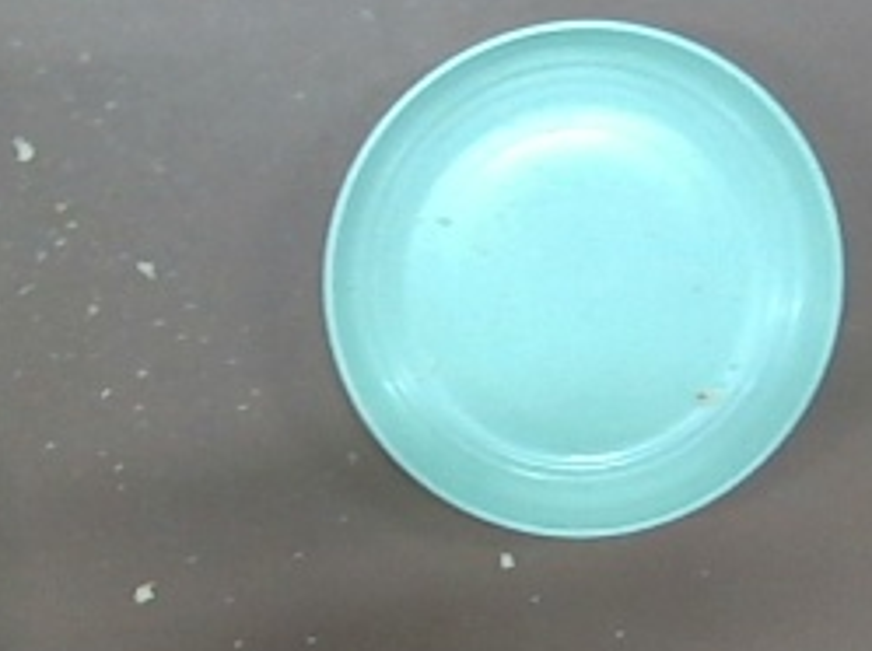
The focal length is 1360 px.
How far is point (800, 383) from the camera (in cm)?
53.0
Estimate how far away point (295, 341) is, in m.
0.545
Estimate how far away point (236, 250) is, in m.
0.537
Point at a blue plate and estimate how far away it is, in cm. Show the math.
Position in the image: (586, 232)
Endpoints: (327, 278), (842, 278)
Apparent span = 842 - 327 = 515 px
Physical span ≈ 19.7 cm
Depth = focal length * physical span / apparent span = 1360 * 19.7 / 515 = 52.0 cm
